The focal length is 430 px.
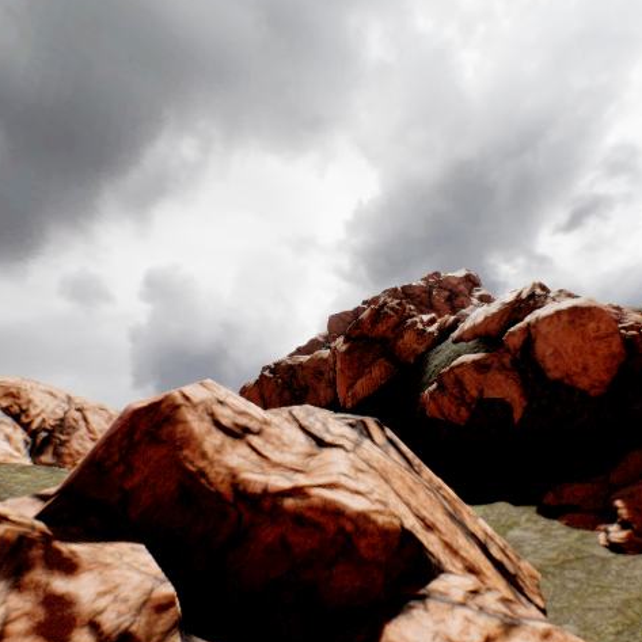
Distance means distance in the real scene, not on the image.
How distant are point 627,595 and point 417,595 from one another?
886 centimetres

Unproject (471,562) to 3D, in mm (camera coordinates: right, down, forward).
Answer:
(3909, 6286, 10919)

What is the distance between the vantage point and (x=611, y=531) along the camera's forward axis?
1519 centimetres

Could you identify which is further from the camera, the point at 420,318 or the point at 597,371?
the point at 420,318

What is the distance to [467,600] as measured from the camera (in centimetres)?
759

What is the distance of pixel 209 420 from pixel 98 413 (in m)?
79.7

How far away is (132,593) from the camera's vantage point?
5796 millimetres

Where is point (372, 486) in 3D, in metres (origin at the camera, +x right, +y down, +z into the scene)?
(1.17, 3.74, 9.58)

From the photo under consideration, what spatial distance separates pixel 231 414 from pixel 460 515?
313 inches

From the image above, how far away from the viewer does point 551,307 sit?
2605 centimetres

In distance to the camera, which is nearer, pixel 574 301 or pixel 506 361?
pixel 574 301

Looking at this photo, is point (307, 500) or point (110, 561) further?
point (307, 500)

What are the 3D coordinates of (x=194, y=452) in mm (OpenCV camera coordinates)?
(-2496, 2660, 8670)

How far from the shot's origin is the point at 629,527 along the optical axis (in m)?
14.8

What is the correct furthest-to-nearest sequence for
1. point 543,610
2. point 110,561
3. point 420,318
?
1. point 420,318
2. point 543,610
3. point 110,561

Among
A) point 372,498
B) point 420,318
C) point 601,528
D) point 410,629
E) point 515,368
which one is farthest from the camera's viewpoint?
point 420,318

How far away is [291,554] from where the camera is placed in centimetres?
770

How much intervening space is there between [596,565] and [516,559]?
2.65 metres

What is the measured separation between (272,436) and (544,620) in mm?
6473

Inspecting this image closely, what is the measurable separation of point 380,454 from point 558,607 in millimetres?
6927

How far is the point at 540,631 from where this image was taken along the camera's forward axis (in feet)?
22.7

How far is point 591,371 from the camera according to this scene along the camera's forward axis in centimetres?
2237

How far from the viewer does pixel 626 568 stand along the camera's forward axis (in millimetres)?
13350
